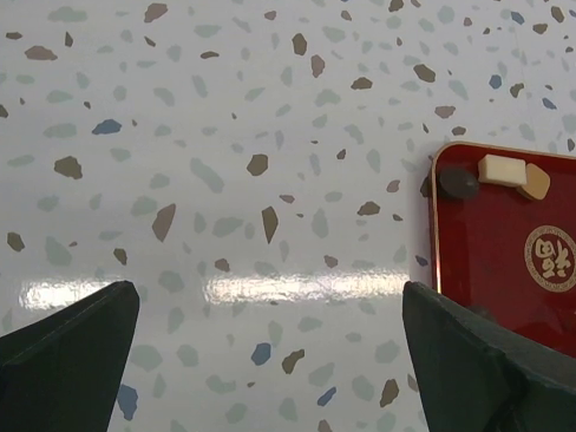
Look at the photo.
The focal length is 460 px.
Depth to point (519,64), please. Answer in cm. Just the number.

42.5

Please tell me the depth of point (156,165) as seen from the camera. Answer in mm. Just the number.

327

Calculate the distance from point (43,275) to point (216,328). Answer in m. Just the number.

0.116

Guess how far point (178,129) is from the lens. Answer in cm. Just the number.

33.8

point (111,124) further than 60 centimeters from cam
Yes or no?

no

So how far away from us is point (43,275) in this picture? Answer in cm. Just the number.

29.4

